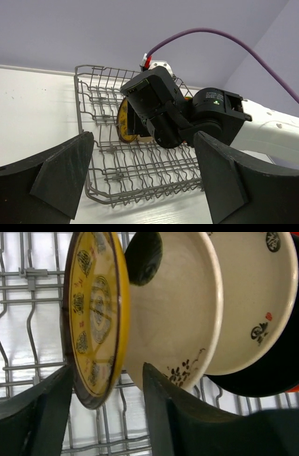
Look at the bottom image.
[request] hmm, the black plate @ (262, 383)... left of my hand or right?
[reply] right
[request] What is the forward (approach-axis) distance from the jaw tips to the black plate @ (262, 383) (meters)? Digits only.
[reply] 0.015
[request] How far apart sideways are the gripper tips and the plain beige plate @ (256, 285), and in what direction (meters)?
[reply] right by 0.113
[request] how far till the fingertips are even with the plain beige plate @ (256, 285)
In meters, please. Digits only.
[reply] 0.064
